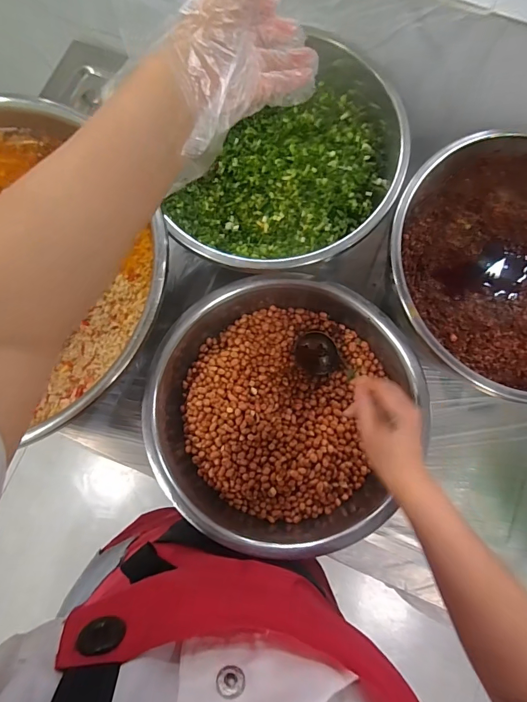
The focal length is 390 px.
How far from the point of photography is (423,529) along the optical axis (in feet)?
1.191

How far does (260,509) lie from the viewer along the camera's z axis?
1.676ft

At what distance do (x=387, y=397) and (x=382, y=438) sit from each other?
41mm

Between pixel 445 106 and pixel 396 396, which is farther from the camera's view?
pixel 445 106

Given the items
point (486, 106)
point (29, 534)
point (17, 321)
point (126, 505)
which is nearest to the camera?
point (17, 321)

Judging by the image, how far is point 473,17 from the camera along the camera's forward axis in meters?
0.453

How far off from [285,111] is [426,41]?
0.649 ft

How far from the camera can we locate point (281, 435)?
0.524 metres

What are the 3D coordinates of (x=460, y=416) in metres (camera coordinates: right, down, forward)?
(0.297, 0.099, 0.588)

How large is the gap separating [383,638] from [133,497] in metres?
0.911

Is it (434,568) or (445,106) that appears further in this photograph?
(445,106)

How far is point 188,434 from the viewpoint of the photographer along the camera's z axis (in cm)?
54.7

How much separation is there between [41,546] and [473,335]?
4.264 ft

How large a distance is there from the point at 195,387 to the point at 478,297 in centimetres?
43.9

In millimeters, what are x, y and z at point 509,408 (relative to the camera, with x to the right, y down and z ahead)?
(378, 88, 598)

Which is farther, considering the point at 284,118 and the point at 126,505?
the point at 126,505

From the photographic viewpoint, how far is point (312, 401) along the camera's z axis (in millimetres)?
562

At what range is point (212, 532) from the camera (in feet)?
1.495

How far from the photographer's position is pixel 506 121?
54.9 centimetres

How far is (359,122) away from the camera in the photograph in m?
0.574

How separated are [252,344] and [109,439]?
260 millimetres

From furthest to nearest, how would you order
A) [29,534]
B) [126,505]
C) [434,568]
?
[126,505]
[29,534]
[434,568]

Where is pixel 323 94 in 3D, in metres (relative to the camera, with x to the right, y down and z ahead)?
(0.089, -0.382, 0.579)
